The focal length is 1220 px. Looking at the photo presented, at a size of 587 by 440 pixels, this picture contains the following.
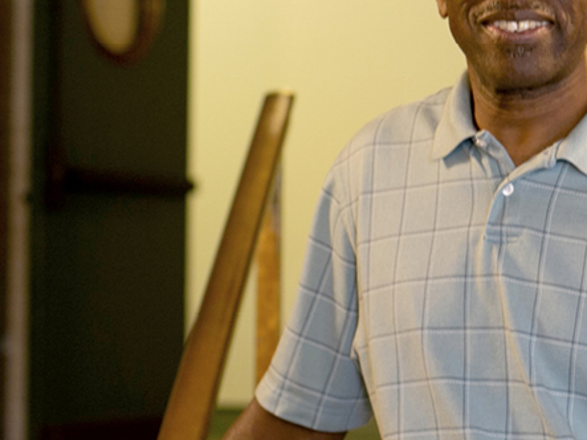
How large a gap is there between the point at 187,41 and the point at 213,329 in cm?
316

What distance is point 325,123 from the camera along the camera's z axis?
7.39m

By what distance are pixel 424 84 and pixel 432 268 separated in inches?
246

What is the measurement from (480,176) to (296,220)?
247 inches

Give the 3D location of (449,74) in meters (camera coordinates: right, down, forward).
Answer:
(0.96, -0.89, 7.43)

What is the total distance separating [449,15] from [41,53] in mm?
3202

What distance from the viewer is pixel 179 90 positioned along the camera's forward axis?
4643mm

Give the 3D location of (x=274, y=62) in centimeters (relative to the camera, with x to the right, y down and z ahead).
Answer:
(-11, -96, 746)

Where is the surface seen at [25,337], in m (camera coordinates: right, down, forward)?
(-0.98, 0.43, 4.54)

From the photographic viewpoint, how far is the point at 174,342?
4580 millimetres

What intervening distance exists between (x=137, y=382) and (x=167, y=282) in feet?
1.25

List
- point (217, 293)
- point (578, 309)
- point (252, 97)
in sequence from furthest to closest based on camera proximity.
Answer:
point (252, 97), point (217, 293), point (578, 309)

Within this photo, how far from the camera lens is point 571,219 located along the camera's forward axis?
1.15 metres

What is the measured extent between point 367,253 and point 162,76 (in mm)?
3417

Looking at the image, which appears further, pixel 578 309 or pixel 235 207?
pixel 235 207

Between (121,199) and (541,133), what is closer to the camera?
(541,133)

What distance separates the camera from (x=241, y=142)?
23.9 ft

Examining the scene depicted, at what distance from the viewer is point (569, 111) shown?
123 cm

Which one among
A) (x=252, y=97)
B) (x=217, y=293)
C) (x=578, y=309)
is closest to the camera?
(x=578, y=309)

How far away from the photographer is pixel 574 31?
1.18 metres

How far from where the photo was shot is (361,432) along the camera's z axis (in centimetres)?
633

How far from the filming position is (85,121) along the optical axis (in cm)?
436
